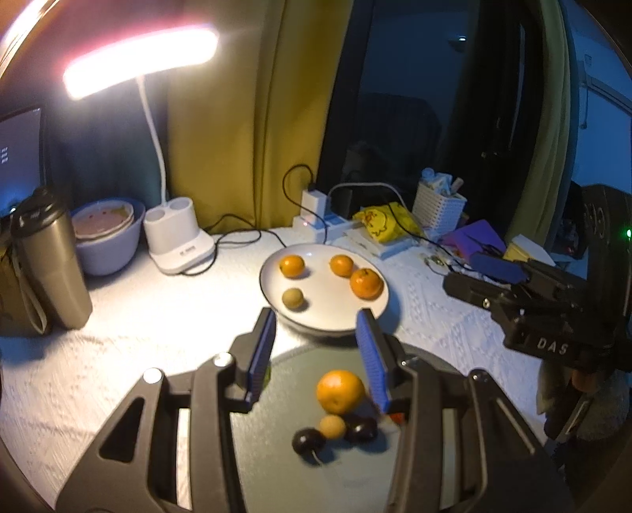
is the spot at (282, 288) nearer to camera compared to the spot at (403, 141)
yes

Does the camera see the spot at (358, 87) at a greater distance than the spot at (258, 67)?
yes

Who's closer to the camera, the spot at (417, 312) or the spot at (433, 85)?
spot at (417, 312)

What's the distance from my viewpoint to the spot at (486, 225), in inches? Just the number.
20.6

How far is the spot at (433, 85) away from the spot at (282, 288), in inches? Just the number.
29.4

